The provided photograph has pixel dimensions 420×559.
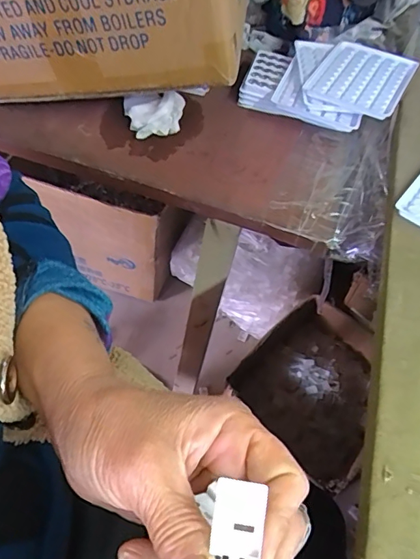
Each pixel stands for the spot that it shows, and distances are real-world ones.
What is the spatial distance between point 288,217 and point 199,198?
8.2cm

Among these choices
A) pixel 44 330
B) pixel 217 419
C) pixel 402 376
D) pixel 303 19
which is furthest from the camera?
pixel 303 19

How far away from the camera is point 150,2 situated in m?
0.37

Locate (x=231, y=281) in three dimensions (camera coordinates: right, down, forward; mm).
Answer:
(50, 5, 1070)

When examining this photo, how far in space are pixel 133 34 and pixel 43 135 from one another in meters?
0.13

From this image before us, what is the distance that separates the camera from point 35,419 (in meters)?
0.30

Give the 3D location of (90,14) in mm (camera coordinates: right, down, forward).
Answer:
(-95, -210, 377)

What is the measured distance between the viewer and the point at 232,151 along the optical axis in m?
0.48

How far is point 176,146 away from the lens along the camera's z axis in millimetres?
460

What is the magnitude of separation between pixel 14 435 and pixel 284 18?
53.8cm

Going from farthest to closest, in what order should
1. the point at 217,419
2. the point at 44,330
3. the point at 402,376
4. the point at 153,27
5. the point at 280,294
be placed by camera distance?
the point at 280,294 > the point at 153,27 > the point at 402,376 > the point at 44,330 > the point at 217,419

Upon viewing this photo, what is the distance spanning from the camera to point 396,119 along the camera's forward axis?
483 mm

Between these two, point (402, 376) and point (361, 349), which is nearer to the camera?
point (402, 376)

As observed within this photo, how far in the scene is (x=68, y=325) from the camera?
0.864ft

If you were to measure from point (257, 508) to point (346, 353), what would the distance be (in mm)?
995

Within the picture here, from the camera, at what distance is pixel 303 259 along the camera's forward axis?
109.3cm

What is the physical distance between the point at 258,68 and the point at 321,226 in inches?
9.00

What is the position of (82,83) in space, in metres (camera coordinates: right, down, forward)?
(-0.117, -0.179, 0.430)

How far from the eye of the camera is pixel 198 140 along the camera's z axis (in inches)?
18.40

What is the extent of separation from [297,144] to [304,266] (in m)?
0.62

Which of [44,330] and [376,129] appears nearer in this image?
[44,330]

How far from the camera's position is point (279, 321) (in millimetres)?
1130

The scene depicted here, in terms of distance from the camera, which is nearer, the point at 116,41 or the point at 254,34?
the point at 116,41
